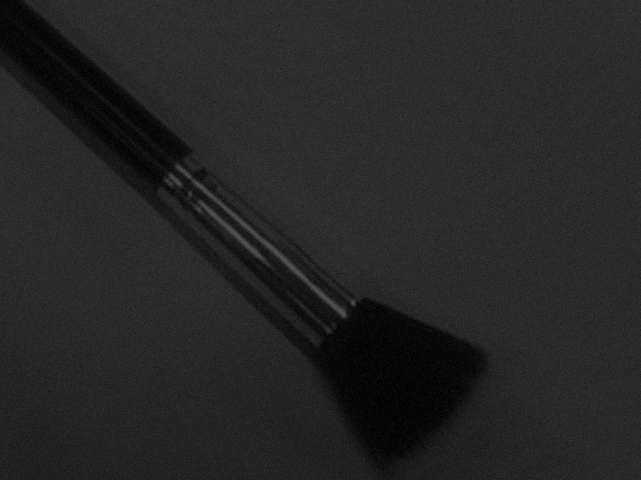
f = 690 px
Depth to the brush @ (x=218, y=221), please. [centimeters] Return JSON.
{"result_cm": 14.5}
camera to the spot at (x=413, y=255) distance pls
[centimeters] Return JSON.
{"result_cm": 15.0}
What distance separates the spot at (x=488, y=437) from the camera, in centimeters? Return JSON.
{"result_cm": 14.2}
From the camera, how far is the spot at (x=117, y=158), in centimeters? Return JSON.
{"result_cm": 14.5}
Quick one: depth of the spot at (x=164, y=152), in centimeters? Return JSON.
{"result_cm": 14.1}
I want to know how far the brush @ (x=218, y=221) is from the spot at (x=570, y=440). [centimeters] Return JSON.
{"result_cm": 8.6}
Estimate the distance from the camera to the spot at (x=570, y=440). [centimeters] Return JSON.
{"result_cm": 14.3}
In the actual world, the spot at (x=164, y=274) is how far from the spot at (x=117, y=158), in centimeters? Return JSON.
{"result_cm": 2.7}
